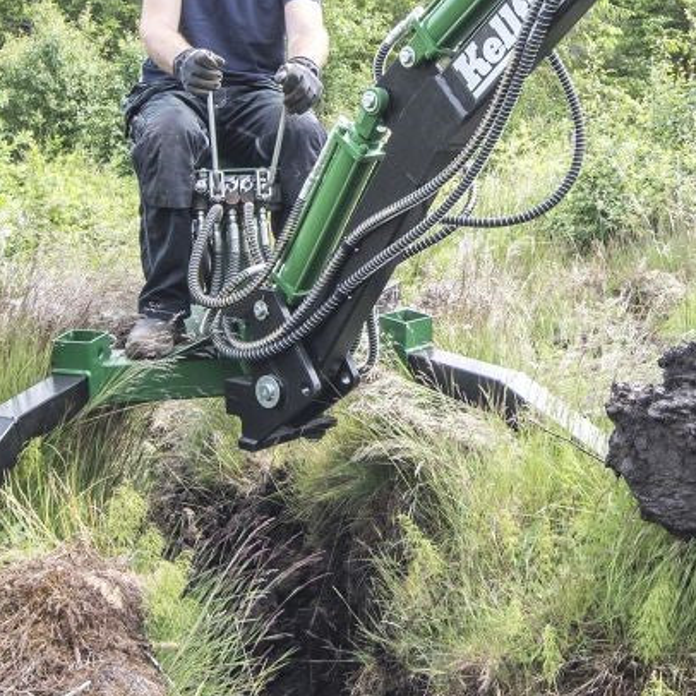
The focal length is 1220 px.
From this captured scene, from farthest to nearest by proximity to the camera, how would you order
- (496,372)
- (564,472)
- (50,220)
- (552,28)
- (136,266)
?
(50,220), (136,266), (496,372), (564,472), (552,28)

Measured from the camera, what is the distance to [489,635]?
2.70 meters

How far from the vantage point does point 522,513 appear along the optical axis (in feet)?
9.68

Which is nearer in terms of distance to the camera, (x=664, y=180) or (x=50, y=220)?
(x=664, y=180)

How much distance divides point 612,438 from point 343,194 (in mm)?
925

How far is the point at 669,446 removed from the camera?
2321mm

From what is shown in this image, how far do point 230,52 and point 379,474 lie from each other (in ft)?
4.69

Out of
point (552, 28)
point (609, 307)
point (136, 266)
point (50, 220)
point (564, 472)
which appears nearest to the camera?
point (552, 28)

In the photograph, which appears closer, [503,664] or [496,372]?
[503,664]

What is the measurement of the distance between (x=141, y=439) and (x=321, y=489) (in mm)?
611

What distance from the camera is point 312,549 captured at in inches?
140

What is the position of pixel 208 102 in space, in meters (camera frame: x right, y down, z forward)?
(-0.41, -0.71, 3.52)

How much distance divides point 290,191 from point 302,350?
0.67 m

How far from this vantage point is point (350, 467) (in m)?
3.50

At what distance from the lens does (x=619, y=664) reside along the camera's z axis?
2.56 meters

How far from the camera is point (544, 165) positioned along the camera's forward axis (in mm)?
7986

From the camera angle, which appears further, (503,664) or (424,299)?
(424,299)

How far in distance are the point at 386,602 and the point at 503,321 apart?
1.39m

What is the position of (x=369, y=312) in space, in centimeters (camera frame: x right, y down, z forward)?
(6, -9, 311)

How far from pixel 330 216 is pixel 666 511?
44.4 inches

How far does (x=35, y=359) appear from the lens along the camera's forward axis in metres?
3.88

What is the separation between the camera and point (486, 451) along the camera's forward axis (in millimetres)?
3198

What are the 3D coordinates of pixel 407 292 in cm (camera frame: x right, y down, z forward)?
(24, -22, 488)
